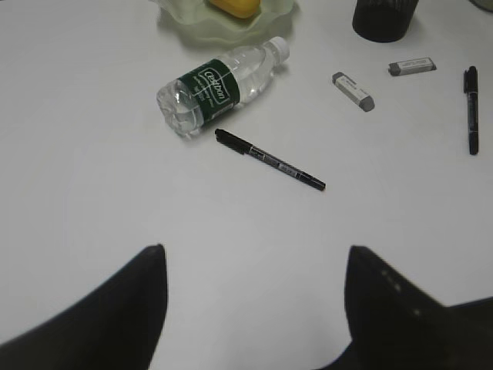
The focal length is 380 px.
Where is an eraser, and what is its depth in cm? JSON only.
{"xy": [347, 85], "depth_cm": 47.4}
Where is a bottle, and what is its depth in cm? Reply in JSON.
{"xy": [232, 80], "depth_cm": 42.7}
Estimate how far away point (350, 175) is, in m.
0.412
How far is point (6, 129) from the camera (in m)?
0.451
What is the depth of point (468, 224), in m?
0.379
